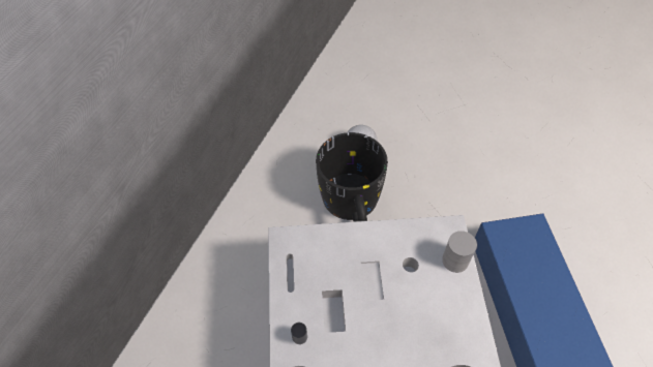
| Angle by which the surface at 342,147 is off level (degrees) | 88 |
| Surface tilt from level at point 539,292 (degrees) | 0 |
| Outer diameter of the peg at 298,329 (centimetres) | 1.3 |
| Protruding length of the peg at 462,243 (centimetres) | 3.4 |
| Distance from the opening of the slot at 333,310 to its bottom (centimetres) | 1.7 |
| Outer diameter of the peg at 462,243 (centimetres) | 2.4 |
